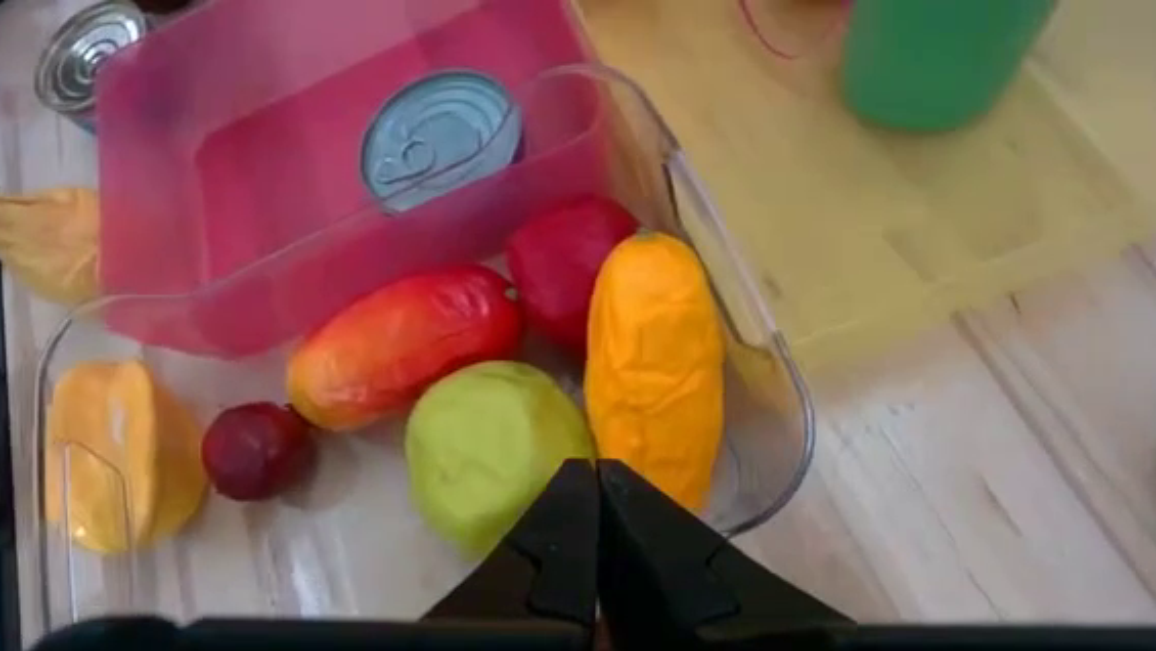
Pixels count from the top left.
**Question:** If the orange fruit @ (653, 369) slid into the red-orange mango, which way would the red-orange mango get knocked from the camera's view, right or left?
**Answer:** left

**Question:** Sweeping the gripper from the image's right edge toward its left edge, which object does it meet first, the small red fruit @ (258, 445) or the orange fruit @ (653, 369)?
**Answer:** the orange fruit

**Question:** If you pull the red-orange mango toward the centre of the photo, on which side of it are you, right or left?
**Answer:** right

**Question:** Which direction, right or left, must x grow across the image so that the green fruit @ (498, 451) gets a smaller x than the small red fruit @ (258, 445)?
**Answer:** left

